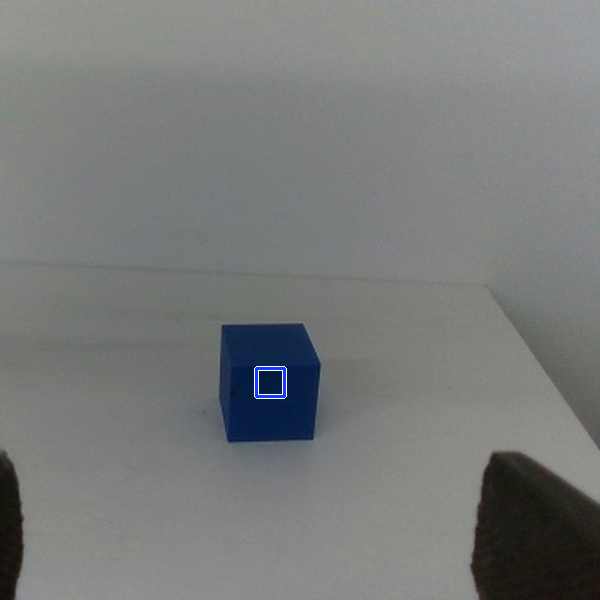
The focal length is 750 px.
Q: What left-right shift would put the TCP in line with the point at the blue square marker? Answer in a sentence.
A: It's 2.6 centimetres to the right.
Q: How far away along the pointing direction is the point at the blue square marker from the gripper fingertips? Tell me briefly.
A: Looks like 27.4 centimetres.
